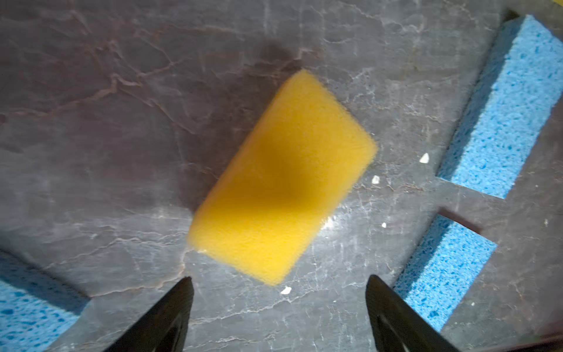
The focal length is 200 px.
To slide the blue sponge at pixel (478, 149) to the horizontal centre of the photo, which way should it move, right or left? Answer: Left
If the box drawn around the thick yellow sponge at pixel (308, 150) is expanded until it covers the blue sponge at pixel (478, 149) too, which vertical edge of the box stays where it was, the right or left one? Answer: Left
